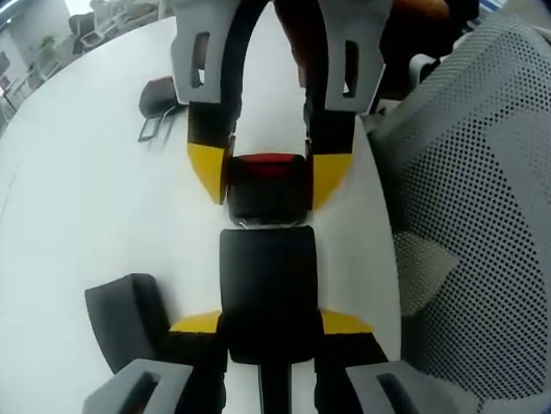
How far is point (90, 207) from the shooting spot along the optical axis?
149mm

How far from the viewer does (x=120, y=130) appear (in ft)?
0.603

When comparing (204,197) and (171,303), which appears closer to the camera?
(171,303)

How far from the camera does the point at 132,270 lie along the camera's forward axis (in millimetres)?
132

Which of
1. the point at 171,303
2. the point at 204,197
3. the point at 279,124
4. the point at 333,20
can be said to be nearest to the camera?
the point at 333,20

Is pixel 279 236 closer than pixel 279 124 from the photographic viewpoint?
Yes

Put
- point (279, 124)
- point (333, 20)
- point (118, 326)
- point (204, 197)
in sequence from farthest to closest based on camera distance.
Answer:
1. point (279, 124)
2. point (204, 197)
3. point (118, 326)
4. point (333, 20)

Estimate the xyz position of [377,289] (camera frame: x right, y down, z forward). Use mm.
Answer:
(69, 55, 132)

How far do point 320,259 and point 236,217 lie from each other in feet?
0.196

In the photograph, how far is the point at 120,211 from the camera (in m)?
0.149

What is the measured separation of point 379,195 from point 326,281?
0.256ft

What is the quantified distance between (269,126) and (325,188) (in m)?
0.089

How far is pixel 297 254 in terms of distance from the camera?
0.105 meters

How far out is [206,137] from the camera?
10.8cm

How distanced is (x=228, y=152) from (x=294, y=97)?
0.383 ft

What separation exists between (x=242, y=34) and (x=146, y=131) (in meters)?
0.146

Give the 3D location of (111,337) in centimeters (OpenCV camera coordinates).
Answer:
(-9.6, 7.8, 8.8)

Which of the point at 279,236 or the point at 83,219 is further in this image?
the point at 83,219

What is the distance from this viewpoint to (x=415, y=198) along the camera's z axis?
153 mm

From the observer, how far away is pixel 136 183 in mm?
159

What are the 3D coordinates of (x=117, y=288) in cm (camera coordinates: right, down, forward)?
(-9.2, 4.8, 10.0)

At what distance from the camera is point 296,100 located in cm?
19.8
